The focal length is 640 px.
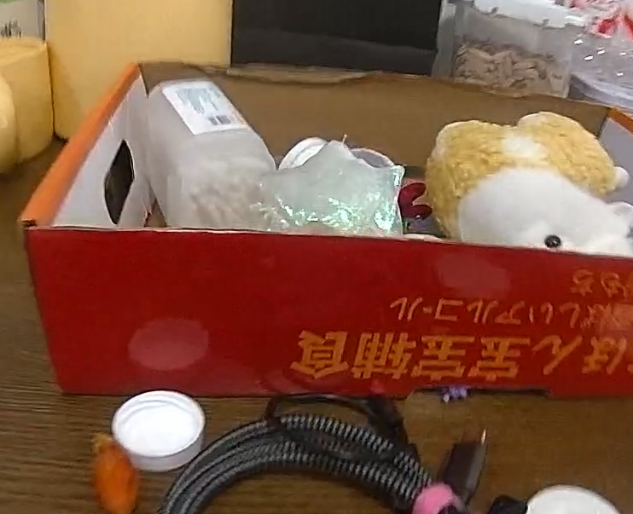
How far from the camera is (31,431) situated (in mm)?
202

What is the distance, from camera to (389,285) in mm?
202

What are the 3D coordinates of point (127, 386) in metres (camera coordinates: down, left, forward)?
(0.045, 0.068, 0.218)

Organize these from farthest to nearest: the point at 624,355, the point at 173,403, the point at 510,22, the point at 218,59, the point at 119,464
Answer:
1. the point at 510,22
2. the point at 218,59
3. the point at 624,355
4. the point at 173,403
5. the point at 119,464

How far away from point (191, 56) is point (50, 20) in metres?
0.11

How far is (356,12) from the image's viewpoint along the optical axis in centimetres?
52.4

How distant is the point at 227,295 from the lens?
199 mm

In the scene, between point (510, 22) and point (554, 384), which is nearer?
point (554, 384)

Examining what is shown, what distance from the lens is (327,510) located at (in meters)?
0.19

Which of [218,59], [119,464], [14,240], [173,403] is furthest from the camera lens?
[218,59]

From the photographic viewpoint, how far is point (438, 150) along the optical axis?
292 millimetres

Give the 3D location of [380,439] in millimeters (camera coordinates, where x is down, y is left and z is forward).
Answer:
(57, -21, 194)

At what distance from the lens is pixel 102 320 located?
20.0 cm

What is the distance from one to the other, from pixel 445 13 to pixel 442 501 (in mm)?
501

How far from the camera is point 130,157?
319 mm

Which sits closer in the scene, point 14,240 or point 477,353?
point 477,353

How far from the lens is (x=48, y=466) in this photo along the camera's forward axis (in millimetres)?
190

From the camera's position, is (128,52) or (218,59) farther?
(218,59)

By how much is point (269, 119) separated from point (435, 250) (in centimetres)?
23.4

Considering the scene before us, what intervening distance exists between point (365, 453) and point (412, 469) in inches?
0.63

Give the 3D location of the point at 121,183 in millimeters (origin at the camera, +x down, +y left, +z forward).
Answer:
(-37, 92, 295)

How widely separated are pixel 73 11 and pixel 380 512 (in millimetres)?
374

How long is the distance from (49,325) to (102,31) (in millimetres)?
271
